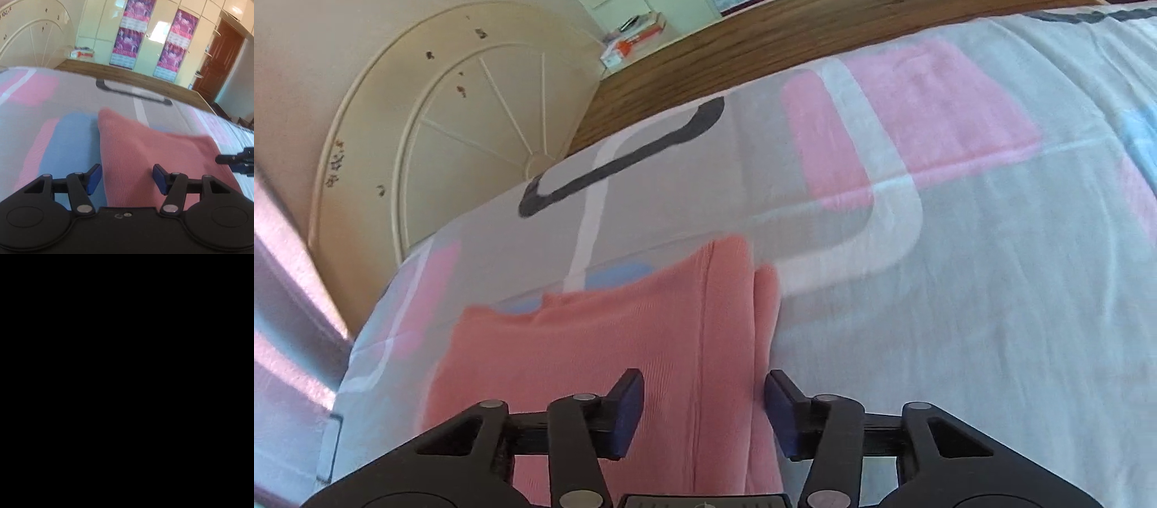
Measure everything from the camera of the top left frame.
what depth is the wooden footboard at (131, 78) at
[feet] 5.5ft
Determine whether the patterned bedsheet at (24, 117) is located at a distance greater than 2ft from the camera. Nope
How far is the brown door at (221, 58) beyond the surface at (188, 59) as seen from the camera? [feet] 1.3ft
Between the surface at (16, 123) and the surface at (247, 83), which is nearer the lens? The surface at (16, 123)
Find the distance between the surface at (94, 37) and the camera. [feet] 6.5ft
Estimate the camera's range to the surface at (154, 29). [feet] 6.3ft
